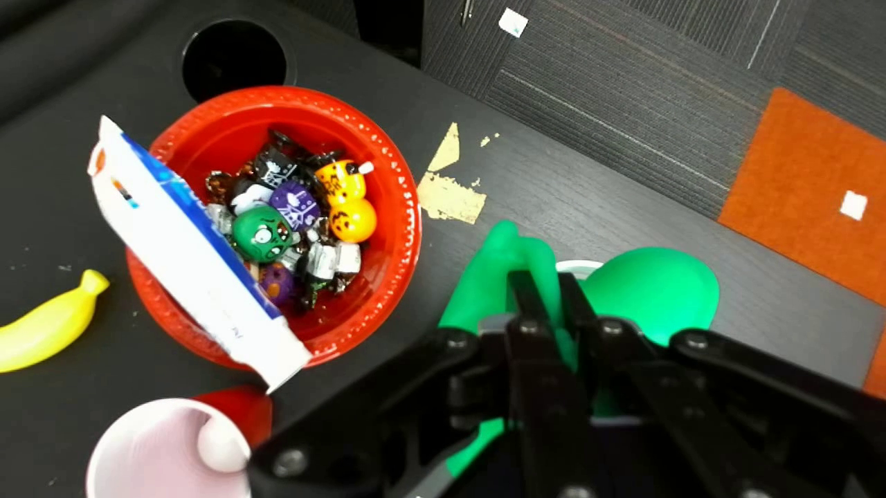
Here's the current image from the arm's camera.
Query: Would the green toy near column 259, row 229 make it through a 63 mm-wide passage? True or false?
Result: true
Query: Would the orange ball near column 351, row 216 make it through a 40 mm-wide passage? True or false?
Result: true
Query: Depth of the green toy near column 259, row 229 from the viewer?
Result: 295 mm
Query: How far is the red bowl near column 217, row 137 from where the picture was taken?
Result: 322 mm
